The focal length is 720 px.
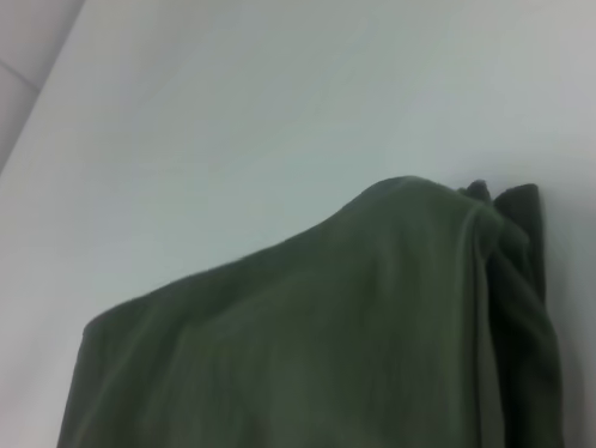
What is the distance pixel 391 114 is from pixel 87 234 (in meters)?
0.290

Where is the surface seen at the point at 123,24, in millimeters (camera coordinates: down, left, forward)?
(-211, 185, 778)

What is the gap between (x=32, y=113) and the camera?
2.794ft

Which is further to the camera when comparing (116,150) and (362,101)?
(116,150)

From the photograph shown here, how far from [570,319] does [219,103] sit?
332 millimetres

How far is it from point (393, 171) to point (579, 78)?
0.089 metres

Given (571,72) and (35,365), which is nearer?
(571,72)

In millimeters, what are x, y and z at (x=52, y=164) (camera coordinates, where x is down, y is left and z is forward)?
(-57, 239, 708)

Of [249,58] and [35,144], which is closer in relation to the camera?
[249,58]

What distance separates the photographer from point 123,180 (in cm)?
56.3

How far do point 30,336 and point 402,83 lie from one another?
0.337 meters

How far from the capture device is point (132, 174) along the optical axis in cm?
55.9

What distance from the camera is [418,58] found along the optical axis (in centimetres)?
37.7

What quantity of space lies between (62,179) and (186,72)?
167 millimetres

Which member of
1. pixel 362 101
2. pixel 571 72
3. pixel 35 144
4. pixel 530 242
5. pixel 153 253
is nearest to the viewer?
pixel 530 242

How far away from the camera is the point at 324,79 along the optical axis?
43.0cm

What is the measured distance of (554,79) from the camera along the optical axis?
303mm

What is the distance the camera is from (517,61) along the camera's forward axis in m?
0.324

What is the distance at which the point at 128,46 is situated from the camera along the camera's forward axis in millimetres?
730

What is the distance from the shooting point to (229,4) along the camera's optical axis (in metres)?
0.599

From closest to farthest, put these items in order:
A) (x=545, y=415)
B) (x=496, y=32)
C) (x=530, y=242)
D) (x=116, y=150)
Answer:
(x=545, y=415) → (x=530, y=242) → (x=496, y=32) → (x=116, y=150)

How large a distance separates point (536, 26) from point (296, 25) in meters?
0.203

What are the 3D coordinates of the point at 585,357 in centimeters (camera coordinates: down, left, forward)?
(4.2, -9.0, 22.9)
